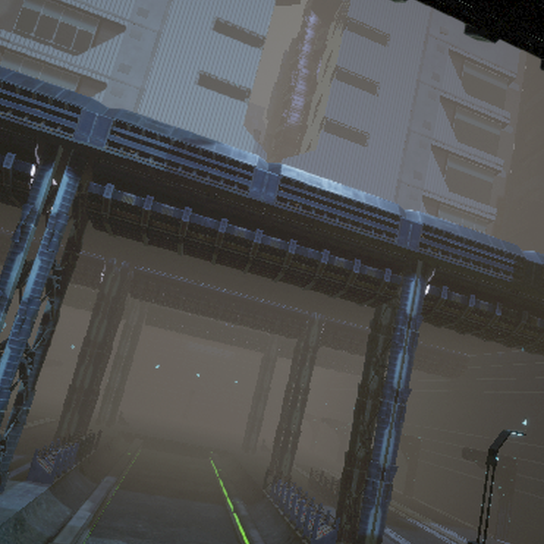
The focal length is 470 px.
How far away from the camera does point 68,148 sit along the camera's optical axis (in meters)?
17.5

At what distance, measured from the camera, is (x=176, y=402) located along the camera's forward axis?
7175cm

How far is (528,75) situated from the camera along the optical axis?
60.9 meters

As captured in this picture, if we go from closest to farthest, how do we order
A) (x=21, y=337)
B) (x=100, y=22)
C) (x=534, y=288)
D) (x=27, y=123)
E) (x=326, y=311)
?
(x=21, y=337) < (x=27, y=123) < (x=534, y=288) < (x=326, y=311) < (x=100, y=22)

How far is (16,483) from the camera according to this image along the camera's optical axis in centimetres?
1860

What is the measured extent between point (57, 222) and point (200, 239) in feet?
15.3

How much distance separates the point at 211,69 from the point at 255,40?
592 cm

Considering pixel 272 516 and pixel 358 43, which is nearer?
pixel 272 516

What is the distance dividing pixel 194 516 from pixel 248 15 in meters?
46.2

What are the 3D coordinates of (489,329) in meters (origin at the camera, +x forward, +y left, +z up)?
(19.78, -9.64, -2.56)

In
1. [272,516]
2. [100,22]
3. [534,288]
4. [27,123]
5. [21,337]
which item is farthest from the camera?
[100,22]

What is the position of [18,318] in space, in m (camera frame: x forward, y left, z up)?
(15.84, 8.04, -1.61)

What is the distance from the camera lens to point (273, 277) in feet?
66.2

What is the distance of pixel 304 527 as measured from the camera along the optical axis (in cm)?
1788

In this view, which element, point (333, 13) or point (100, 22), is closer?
point (100, 22)

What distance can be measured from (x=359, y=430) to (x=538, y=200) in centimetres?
4527

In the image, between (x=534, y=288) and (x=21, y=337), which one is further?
(x=534, y=288)

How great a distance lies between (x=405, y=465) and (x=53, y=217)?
1399 inches

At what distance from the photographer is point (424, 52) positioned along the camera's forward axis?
53225mm

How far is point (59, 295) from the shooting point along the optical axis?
1872cm

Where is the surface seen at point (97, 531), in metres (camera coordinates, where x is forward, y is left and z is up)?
(17.82, 6.69, -10.07)

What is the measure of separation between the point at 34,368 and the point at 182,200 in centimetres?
827

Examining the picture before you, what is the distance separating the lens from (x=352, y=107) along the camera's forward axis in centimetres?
4984
